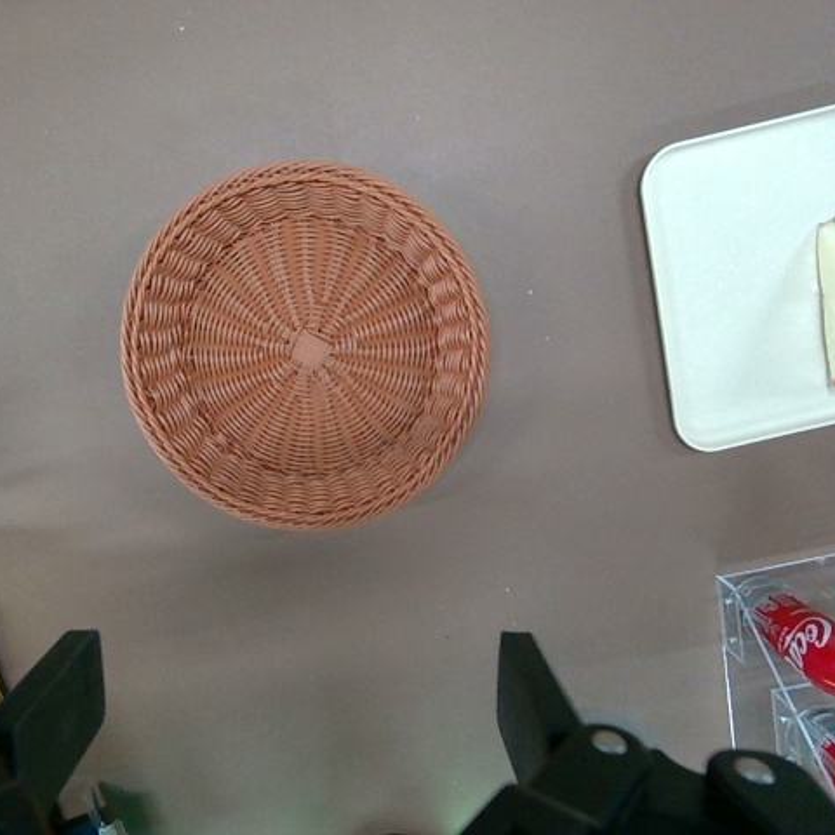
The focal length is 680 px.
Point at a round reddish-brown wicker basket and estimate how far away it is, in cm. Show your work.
Pixel: (307, 317)
Opposite edges: (304, 162), (304, 527)
Size in pixels = 527 - 162 = 365 px
Actual size ≈ 28.8 cm
Depth = focal length * actual size / size in pixels = 680 * 28.8 / 365 = 53.7 cm
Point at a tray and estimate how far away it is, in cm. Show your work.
Pixel: (736, 200)
Opposite edges: (771, 121), (815, 427)
Size in pixels = sqrt((815 - 771)^2 + (427 - 121)^2) = 309 px
Actual size ≈ 26.5 cm
Depth = focal length * actual size / size in pixels = 680 * 26.5 / 309 = 58.3 cm
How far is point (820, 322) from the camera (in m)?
0.582
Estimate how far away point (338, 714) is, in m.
0.662
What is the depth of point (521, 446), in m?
0.607
